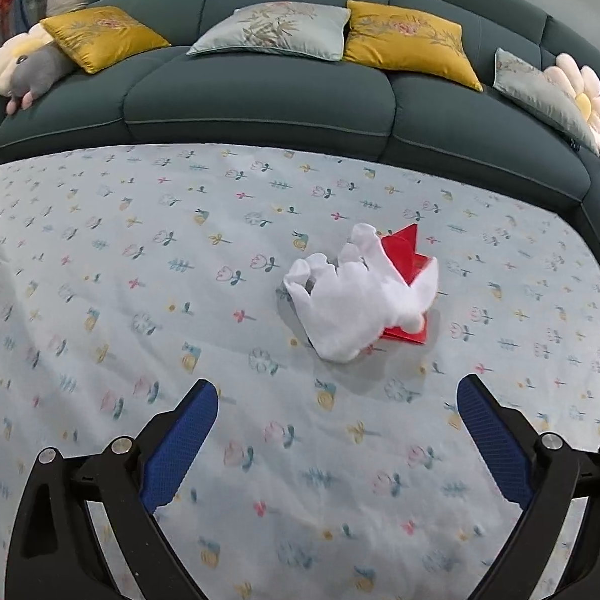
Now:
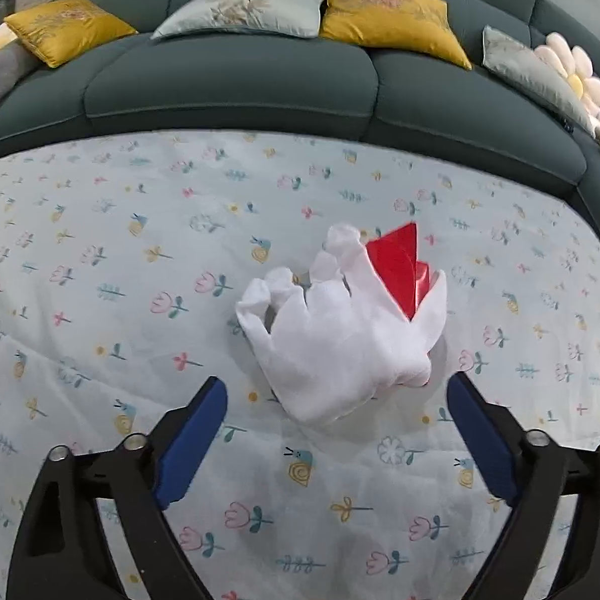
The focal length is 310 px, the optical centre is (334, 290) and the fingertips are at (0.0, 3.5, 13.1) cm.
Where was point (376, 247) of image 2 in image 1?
[387, 241]
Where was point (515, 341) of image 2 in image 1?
[498, 320]
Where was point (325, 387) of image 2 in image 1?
[348, 337]
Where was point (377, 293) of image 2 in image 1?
[388, 271]
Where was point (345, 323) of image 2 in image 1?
[365, 292]
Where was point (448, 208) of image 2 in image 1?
[448, 217]
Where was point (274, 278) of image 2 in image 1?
[312, 260]
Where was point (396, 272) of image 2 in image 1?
[402, 259]
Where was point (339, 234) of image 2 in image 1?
[361, 229]
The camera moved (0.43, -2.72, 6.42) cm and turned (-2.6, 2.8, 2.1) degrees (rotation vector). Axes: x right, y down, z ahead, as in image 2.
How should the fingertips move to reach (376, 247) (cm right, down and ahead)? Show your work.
Same point in image 1: (387, 241)
Lens distortion: small
Corrected for the turn = (387, 241) rotated by (2.6, -2.8, -2.1) degrees = (370, 225)
Parallax in y = 225 - 247 = -22 px
Pixels from centre = 225 - 290 = -65 px
Depth = (focal length * move down - pixels from centre * move ahead) / parallax = (310 * (-2.72) - (-65) * 6.42) / (-22) = (-843.2 - (-417.3)) / (-22) = -425.9 / (-22) = 19.4 cm
Right of the camera = (x - centre x) * depth / focal length = (376 - 334) * 19.4 / 310 = 2.6 cm
Down from the camera = (y - centre y) * depth / focal length = (247 - 290) * 19.4 / 310 = -2.7 cm
Offset = (right, down, depth) - fingertips = (2.6, -2.7, 19.4) - (0.0, 3.5, 13.1) = (2.6, -6.2, 6.3) cm
If I closed now, would that point be between the fingertips? no
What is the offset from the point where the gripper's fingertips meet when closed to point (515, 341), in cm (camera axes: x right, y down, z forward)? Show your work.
Same point in image 1: (498, 320)
Lens distortion: too large to triangulate
Depth by eye ~ 20.0 cm
Right of the camera ~ 13.4 cm
Down from the camera ~ 3.7 cm
Offset = (right, down, depth) - fingertips = (13.4, 3.7, 20.0) - (0.0, 3.5, 13.1) = (13.4, 0.2, 6.9) cm
If I closed now, would that point be between the fingertips? no
